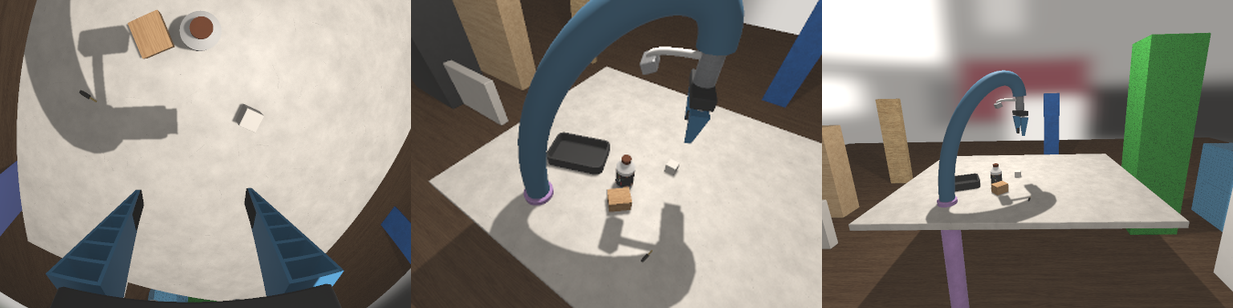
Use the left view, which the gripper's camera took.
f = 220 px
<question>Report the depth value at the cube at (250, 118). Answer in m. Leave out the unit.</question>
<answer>0.395</answer>
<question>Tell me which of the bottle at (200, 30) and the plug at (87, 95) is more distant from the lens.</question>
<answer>plug</answer>
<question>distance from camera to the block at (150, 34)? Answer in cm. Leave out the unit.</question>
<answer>31.6</answer>
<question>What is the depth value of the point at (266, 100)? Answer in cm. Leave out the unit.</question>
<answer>41.9</answer>
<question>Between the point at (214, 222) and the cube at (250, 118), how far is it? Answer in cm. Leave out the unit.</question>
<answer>28.9</answer>
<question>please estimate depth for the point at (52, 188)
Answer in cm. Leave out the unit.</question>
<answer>48.9</answer>
